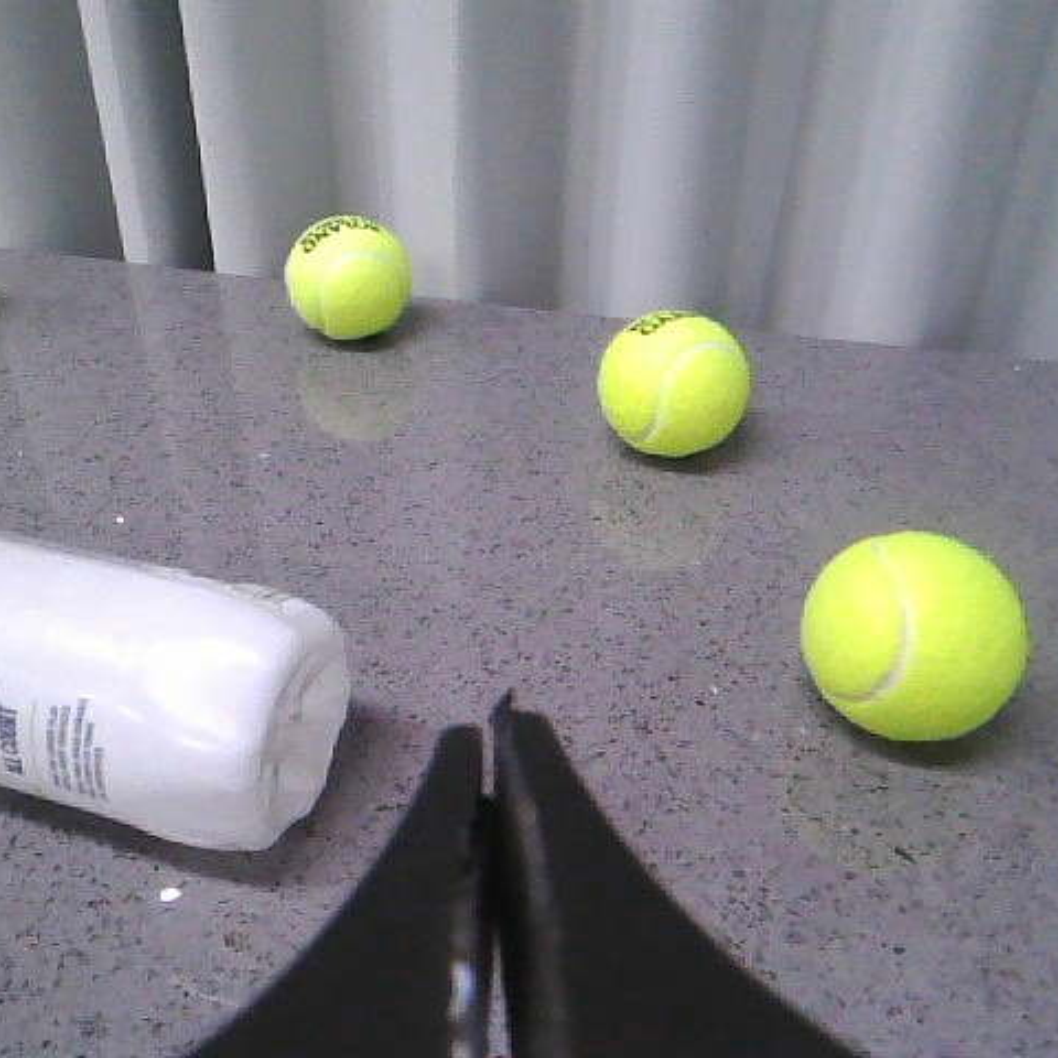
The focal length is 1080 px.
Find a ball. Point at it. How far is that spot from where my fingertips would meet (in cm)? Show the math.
Where the fingertips would meet: pixel (497, 799), depth ≈ 11.7 cm
Ball: pixel (915, 640), depth ≈ 32.2 cm
Ahead = object depth - fingertip depth = 32.2 - 11.7 = 20.5 cm
Right of the fingertips ≈ 12.5 cm
Down from the fingertips ≈ 0.8 cm
Distance = √(ahead² + right² + down²) = √(20.5² + 12.5² + 0.8²) = 24.0 cm
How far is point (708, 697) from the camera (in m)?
0.37
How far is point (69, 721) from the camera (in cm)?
27.8
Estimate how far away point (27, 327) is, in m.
0.62
